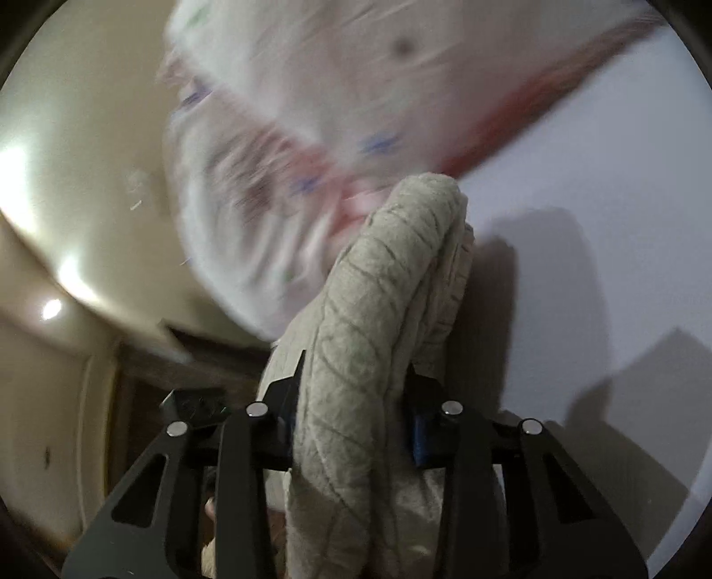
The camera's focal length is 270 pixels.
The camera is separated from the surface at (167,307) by 119.3 cm.
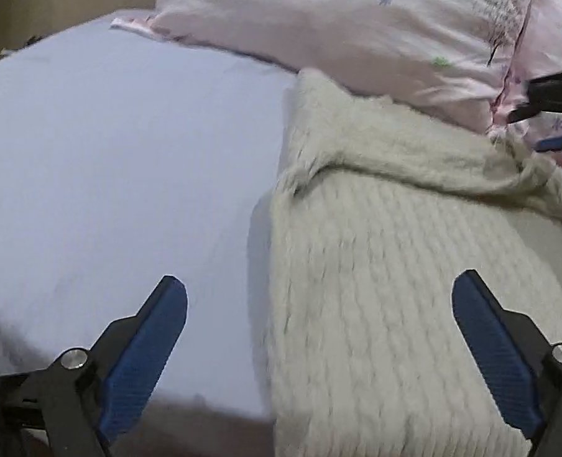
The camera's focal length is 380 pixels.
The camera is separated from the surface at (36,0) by 61.9 cm.
